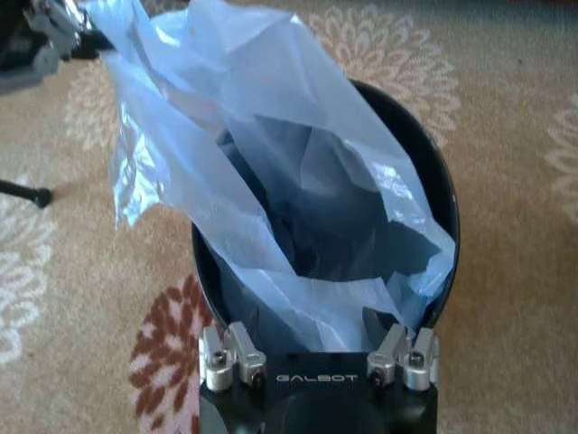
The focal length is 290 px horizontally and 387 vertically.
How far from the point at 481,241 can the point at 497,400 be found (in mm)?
183

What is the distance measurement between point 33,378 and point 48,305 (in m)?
0.093

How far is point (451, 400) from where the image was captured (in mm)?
400

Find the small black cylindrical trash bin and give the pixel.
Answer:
(433, 181)

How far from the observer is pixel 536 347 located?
413 millimetres

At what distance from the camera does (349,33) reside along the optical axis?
72.5cm

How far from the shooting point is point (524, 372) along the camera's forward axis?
0.403 metres

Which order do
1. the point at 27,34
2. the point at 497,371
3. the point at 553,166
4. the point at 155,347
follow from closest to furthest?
1. the point at 27,34
2. the point at 497,371
3. the point at 155,347
4. the point at 553,166

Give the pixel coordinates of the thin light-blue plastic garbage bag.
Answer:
(271, 190)

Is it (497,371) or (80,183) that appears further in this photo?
(80,183)

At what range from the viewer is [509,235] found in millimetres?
480

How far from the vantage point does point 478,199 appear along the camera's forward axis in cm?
51.2

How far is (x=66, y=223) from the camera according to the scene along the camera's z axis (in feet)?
1.900

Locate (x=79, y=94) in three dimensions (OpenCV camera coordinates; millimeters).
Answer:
(-538, -243, 741)

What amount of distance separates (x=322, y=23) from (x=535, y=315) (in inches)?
25.32

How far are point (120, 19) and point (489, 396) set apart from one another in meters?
0.526

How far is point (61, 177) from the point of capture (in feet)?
2.071

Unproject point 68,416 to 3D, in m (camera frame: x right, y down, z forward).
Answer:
(-0.333, 0.216, 0.434)

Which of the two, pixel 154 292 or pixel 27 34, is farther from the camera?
pixel 154 292
